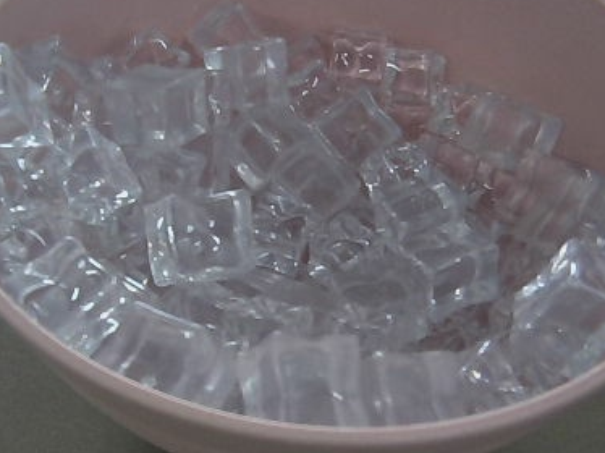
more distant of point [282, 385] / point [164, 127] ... point [164, 127]
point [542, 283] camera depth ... 8 inches
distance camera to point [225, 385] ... 6 inches
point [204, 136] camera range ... 10 inches
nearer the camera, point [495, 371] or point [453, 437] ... point [453, 437]
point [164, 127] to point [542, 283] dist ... 5 inches
